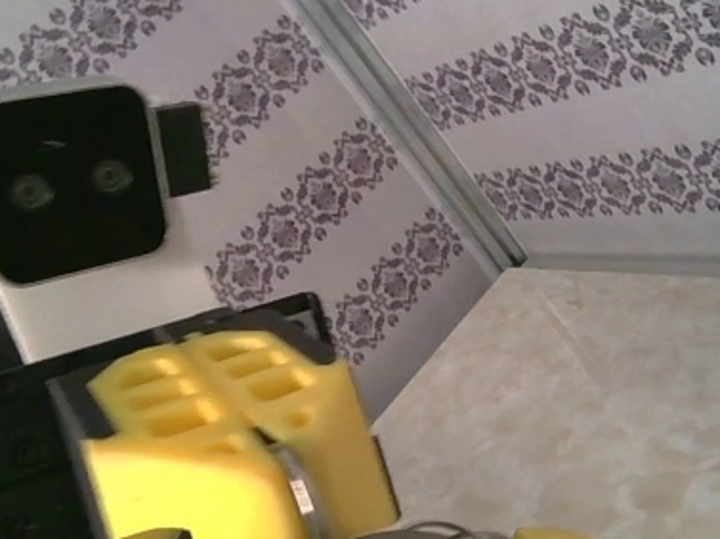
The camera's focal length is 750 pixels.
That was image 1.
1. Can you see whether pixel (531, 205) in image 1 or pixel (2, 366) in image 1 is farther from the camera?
Pixel (531, 205) in image 1
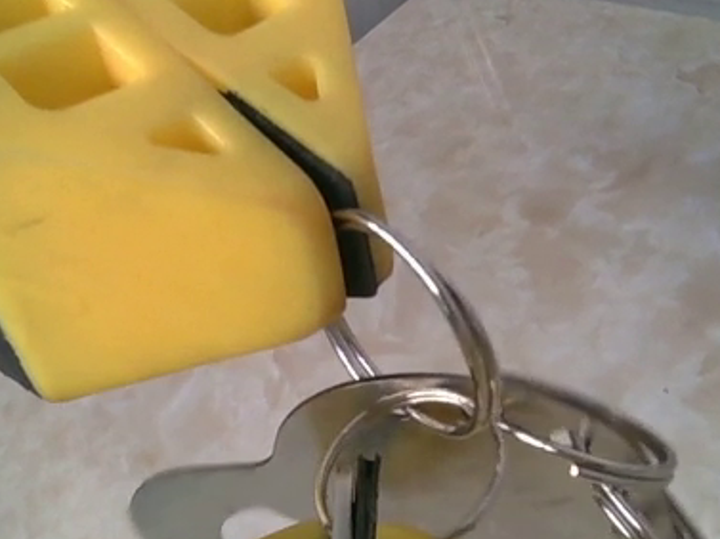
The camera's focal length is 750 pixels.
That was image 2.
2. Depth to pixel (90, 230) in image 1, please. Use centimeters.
17.6 cm
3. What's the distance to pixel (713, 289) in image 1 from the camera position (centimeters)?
61.3 cm
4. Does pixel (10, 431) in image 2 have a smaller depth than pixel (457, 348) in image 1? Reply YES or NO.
YES
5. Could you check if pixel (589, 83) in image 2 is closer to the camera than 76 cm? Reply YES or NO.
YES
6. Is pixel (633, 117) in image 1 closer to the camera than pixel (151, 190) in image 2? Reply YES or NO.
NO
